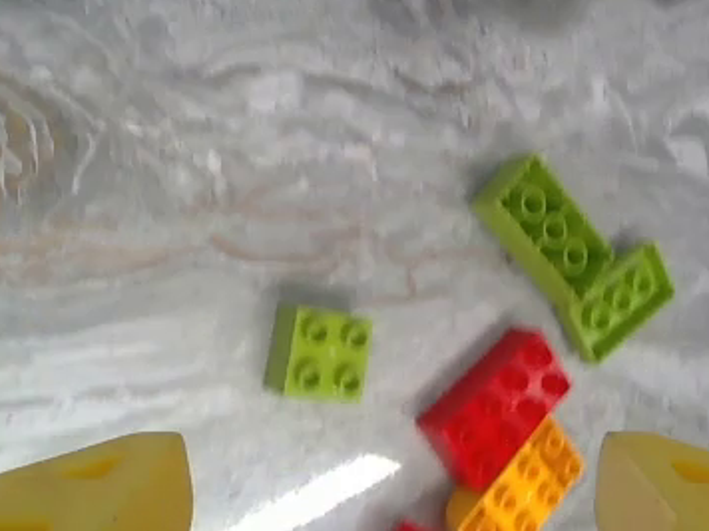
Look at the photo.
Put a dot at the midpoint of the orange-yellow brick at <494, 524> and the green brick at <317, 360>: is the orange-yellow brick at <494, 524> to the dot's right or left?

Right

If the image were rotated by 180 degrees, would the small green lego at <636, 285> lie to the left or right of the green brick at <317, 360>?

Left

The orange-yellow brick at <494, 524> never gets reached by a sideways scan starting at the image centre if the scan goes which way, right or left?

Left

